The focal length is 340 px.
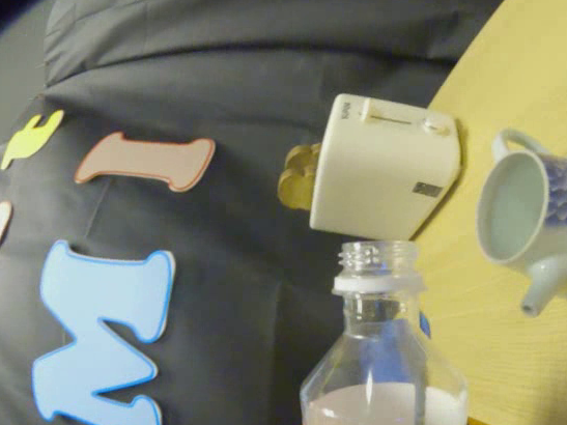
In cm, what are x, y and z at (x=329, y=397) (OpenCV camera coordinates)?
(1.1, 6.6, 8.9)

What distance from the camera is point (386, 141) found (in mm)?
341

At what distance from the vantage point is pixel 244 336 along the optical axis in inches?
19.01

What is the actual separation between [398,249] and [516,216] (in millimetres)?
75

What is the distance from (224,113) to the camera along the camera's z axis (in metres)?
0.70

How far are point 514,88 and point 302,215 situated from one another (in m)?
0.41

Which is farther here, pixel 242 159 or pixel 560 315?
pixel 242 159

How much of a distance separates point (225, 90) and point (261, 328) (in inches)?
22.33

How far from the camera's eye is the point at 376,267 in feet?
0.33

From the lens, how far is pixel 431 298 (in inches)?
14.70

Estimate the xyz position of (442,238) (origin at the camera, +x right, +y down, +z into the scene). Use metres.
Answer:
(0.194, 0.032, 0.374)

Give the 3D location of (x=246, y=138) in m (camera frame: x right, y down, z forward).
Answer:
(-0.081, -0.170, 0.658)

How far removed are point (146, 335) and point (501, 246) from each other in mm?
532

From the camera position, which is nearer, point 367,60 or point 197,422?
point 197,422

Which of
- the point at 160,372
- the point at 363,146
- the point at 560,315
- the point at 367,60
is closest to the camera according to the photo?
the point at 560,315

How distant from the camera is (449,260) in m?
0.34

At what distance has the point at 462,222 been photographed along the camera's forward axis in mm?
323

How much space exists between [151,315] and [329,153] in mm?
399

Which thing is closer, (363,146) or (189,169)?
(363,146)

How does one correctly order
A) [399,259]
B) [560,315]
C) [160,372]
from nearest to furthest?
1. [399,259]
2. [560,315]
3. [160,372]

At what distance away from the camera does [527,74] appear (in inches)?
8.33

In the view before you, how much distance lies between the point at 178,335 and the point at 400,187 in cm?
41.5

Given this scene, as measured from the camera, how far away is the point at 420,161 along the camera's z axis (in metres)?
0.33
